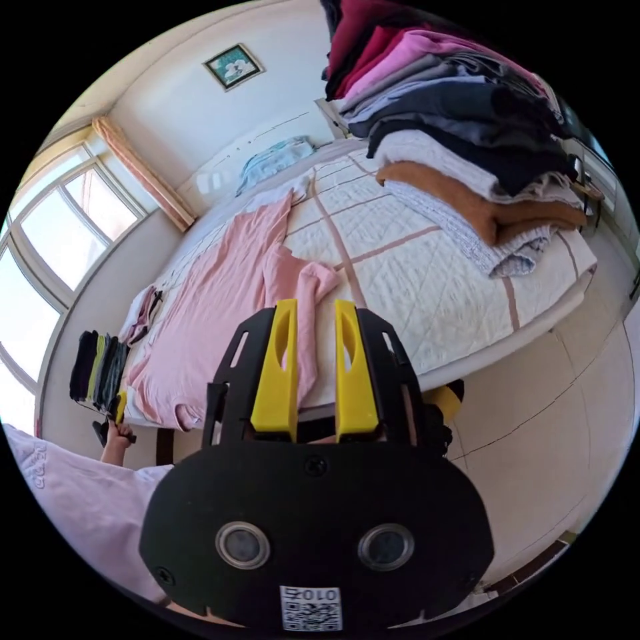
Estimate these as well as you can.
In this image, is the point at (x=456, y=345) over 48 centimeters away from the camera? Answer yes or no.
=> No
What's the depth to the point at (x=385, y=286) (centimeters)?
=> 25.6 centimeters
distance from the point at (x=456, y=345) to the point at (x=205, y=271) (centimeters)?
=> 75.6 centimeters
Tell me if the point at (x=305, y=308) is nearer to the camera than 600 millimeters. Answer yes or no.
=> Yes
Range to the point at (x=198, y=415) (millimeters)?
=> 369 millimeters
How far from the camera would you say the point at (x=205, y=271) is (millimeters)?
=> 598 millimeters
